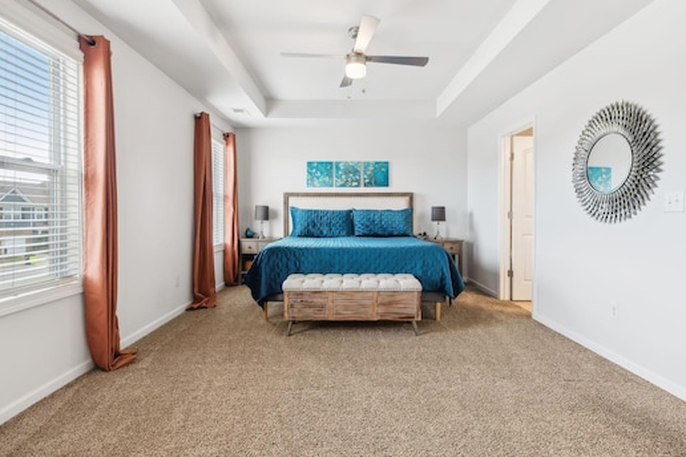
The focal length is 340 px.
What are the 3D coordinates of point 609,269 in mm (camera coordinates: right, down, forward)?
(1964, 297, 2507)

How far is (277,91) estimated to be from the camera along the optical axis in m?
4.35

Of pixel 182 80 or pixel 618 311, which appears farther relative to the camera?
pixel 182 80

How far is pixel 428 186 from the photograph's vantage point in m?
5.33

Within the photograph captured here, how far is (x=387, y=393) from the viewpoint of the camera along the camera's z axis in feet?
6.57

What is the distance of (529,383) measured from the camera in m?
2.13

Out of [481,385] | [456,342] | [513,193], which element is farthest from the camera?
[513,193]

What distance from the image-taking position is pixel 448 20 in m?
2.74

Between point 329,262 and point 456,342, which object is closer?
point 456,342

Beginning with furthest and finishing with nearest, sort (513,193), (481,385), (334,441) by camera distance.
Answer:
(513,193) → (481,385) → (334,441)

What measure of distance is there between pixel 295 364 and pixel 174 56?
266cm

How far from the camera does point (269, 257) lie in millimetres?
3299

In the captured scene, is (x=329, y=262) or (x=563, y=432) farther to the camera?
(x=329, y=262)

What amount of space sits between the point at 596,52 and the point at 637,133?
783 mm

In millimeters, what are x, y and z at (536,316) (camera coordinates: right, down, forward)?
(1917, 875, 3381)

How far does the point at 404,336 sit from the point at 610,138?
2178 mm

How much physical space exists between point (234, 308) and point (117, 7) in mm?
2837

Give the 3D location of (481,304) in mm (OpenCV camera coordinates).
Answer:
(1607, 883, 3942)

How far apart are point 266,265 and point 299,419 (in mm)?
1727

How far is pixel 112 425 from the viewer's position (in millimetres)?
1698

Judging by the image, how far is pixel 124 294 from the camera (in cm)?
266

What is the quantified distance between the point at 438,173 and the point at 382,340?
10.8 feet

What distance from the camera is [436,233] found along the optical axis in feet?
17.3
